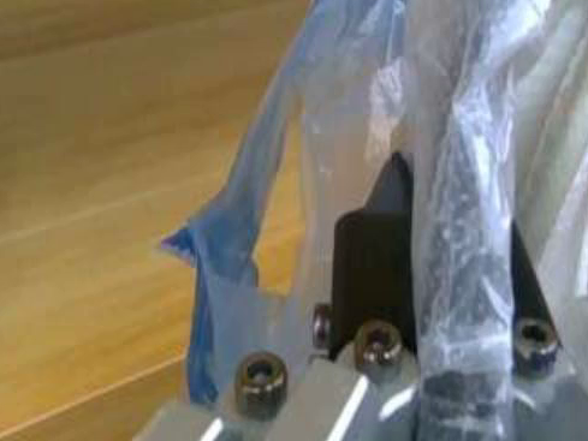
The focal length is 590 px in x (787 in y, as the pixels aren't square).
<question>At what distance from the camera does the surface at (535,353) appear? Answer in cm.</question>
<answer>Maybe 9.3 cm.</answer>
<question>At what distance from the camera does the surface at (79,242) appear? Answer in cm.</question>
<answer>Maybe 45.1 cm.</answer>
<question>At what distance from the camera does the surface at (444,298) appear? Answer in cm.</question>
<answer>Maybe 9.8 cm.</answer>
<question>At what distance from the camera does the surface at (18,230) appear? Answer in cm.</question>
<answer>Maybe 45.3 cm.</answer>
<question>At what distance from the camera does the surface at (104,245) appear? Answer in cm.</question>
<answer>Maybe 45.2 cm.</answer>
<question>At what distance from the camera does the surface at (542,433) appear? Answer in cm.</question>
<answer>Maybe 9.0 cm.</answer>
